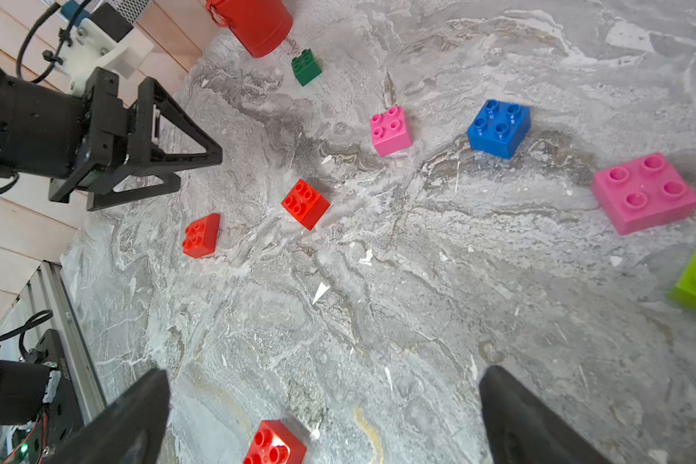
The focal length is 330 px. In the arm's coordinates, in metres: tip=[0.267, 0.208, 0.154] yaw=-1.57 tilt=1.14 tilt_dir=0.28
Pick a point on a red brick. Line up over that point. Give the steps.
Red brick: pixel (271, 458)
Spot straight below the gripper: (453, 415)
Error right in the image ≈ -0.119 m
Error up in the image ≈ -0.022 m
Image right, in the arm's axes = (cos(yaw), sin(yaw)) = (cos(-1.57), sin(-1.57)) = (0.001, -1.000)
Image up, in the arm's axes = (-sin(yaw), cos(yaw)) = (1.000, 0.001)
Move = error right · image right + error up · image up = -0.119 · (0.001, -1.000) + (-0.022) · (1.000, 0.001) = (-0.022, 0.119) m
New position = tip + move = (0.267, 0.208) + (-0.022, 0.119) = (0.245, 0.327) m
Length of the move = √((-0.022)² + 0.119²) = 0.121 m
Lined up to begin with (within 0.02 m)? 0.121 ≥ 0.02, so no
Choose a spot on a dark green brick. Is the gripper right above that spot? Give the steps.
Dark green brick: pixel (305, 66)
Spot straight below the gripper: (453, 415)
Error right in the image ≈ -0.107 m
Error up in the image ≈ 0.359 m
Image right, in the arm's axes = (cos(yaw), sin(yaw)) = (cos(-1.57), sin(-1.57)) = (0.001, -1.000)
Image up, in the arm's axes = (-sin(yaw), cos(yaw)) = (1.000, 0.001)
Move = error right · image right + error up · image up = -0.107 · (0.001, -1.000) + 0.359 · (1.000, 0.001) = (0.359, 0.107) m
New position = tip + move = (0.267, 0.208) + (0.359, 0.107) = (0.626, 0.315) m
Length of the move = √(0.359² + 0.107²) = 0.375 m
Lined up (within 0.02 m)? 0.375 ≥ 0.02, so no
